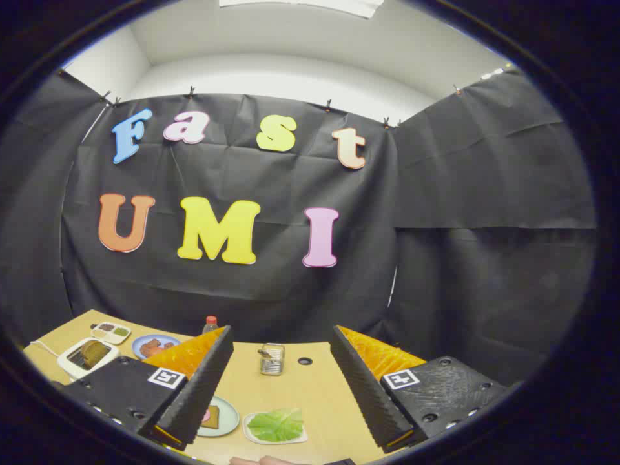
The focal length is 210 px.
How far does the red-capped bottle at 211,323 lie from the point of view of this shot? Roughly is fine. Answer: Close to 50 centimeters.
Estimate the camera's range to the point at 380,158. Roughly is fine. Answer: The camera is 109 centimeters from the point at 380,158.
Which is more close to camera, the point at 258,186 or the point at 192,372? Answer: The point at 192,372 is in front.
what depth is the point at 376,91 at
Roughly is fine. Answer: Approximately 111 centimeters.
